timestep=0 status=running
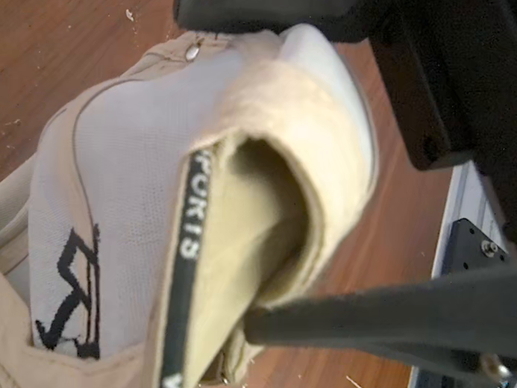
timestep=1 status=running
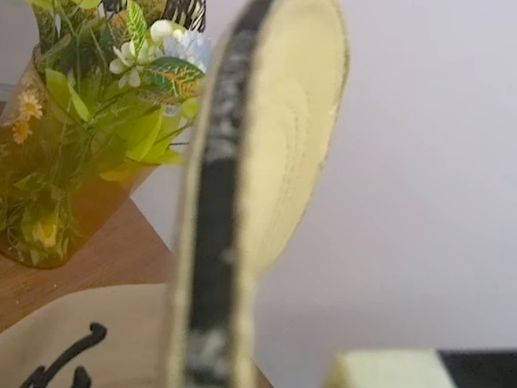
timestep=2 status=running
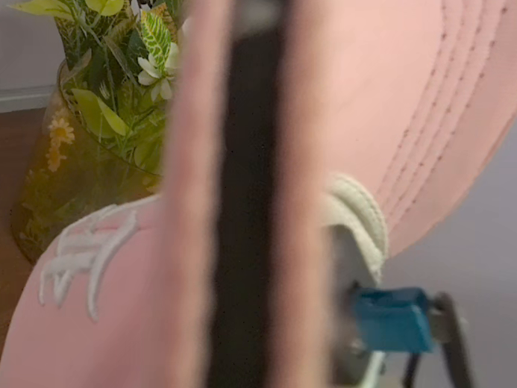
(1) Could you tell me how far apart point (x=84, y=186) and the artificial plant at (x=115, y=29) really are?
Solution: 13.2 cm
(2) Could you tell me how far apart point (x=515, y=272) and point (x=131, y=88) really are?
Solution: 43.2 cm
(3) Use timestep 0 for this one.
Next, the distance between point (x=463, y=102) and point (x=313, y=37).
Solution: 5.0 cm
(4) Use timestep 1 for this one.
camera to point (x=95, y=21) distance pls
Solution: 40.9 cm
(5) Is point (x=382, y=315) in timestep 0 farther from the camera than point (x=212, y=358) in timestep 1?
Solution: yes
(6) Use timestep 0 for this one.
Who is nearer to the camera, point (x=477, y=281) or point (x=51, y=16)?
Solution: point (x=477, y=281)
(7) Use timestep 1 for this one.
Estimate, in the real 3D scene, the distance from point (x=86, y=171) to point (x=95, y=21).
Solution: 12.9 cm
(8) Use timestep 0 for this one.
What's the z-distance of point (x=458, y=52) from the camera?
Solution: 16.4 cm
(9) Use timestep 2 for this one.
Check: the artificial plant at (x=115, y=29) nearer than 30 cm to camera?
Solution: no
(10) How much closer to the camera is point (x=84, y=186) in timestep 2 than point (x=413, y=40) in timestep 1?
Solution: 21.4 cm
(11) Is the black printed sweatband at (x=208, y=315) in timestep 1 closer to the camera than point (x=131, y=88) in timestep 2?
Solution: yes
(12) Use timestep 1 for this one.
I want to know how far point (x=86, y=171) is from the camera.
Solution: 45.2 cm
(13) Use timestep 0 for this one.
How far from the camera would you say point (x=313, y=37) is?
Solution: 14.7 cm
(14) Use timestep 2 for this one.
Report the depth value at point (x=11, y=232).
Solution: 46.1 cm
